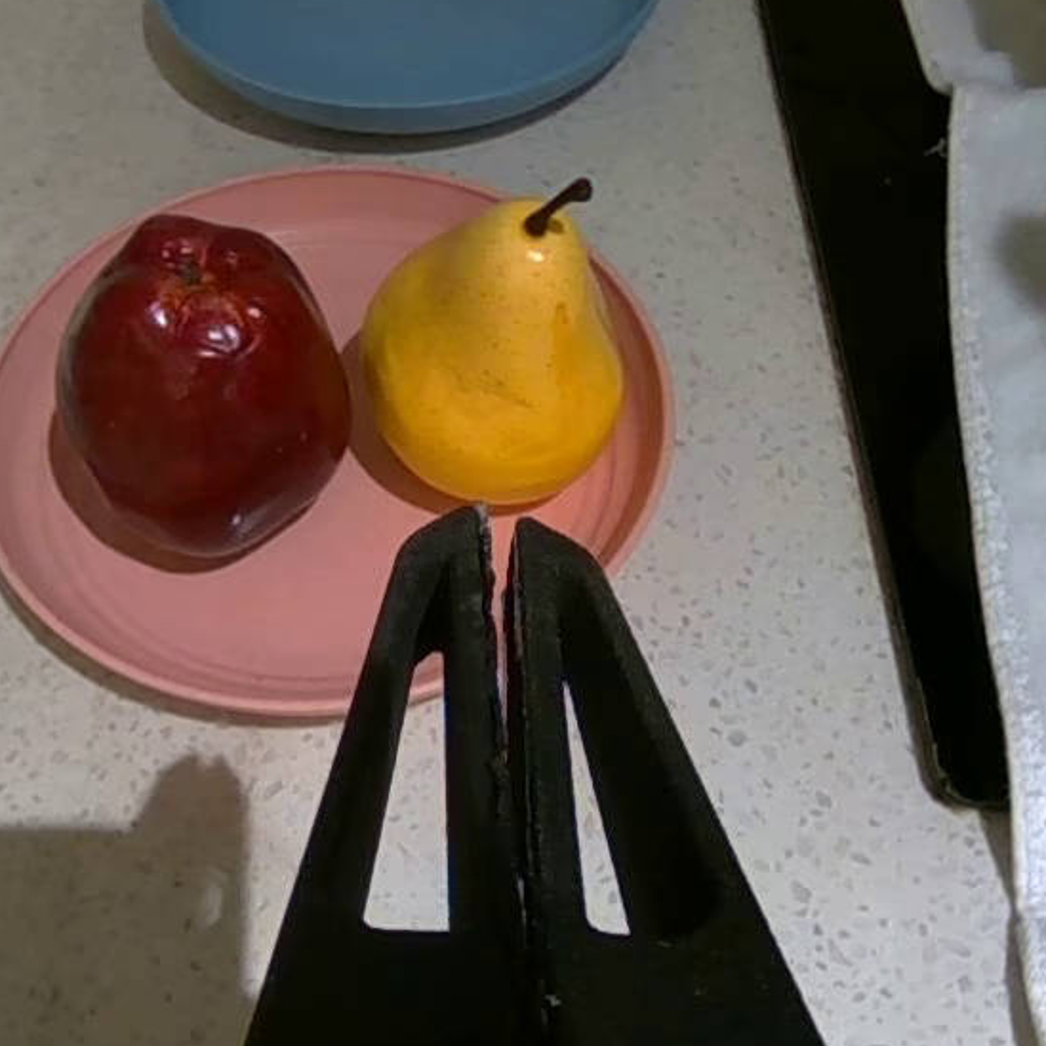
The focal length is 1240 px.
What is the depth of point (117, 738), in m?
0.319
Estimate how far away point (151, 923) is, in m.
0.293
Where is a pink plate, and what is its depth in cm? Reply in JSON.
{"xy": [282, 637], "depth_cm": 32.5}
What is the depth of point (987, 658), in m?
0.315
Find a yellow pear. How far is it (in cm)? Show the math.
Pixel: (492, 351)
Edge pixels: (365, 376), (614, 333)
Size in pixels = sqrt((614 - 365)**2 + (376 - 333)**2) = 253 px
Actual size ~ 6.4 cm
Distance from the camera = focal length * actual size / size in pixels = 1240 * 6.4 / 253 = 31.4 cm
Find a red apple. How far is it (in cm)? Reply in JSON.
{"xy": [199, 380], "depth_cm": 28.0}
